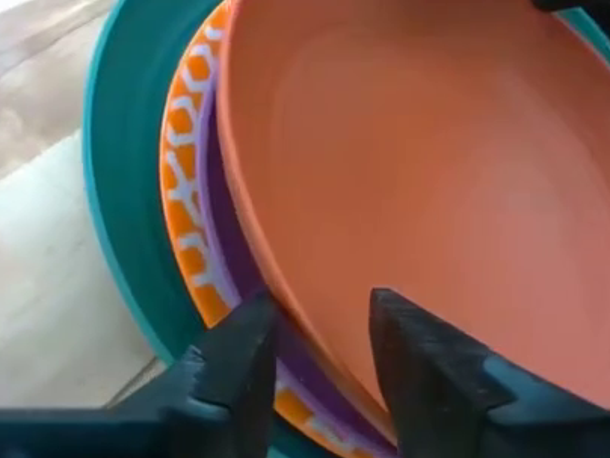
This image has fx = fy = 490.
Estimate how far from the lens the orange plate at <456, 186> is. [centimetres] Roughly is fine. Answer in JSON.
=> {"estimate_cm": 19}
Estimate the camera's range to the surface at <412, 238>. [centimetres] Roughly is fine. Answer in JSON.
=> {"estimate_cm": 18}
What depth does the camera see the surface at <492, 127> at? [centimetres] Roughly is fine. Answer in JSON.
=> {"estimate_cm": 21}
